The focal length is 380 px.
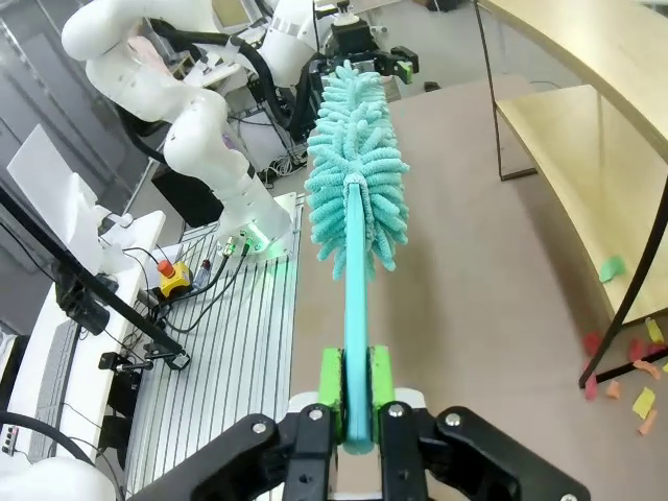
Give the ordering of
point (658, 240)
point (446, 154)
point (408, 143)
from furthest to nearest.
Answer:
point (408, 143) > point (446, 154) > point (658, 240)

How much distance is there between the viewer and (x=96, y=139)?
9.735 ft

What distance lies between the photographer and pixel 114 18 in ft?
1.53

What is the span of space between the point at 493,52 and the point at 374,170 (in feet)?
10.78

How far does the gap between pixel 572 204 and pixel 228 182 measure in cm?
68.7

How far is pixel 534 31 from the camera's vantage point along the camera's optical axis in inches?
10.99

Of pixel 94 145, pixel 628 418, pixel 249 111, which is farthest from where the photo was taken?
pixel 94 145

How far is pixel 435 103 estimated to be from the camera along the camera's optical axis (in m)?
0.86

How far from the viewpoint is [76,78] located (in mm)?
2678

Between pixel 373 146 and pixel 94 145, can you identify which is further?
pixel 94 145

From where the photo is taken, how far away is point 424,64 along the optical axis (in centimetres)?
288.9

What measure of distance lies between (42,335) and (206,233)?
667 mm

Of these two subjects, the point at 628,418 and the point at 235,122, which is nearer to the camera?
the point at 628,418

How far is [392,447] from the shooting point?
0.09 m

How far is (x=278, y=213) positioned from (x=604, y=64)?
0.82m

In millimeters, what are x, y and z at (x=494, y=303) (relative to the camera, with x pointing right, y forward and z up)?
(229, 499, -61)

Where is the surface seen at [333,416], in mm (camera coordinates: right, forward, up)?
(0, 106, -47)

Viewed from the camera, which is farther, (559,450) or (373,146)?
(559,450)

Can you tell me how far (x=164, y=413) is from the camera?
0.75 meters

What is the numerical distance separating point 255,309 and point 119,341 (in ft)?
1.09

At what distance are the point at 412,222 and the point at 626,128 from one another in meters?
0.39

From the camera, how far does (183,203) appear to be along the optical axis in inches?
91.28

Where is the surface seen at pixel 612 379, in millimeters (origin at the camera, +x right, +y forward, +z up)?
(349, 363, -149)
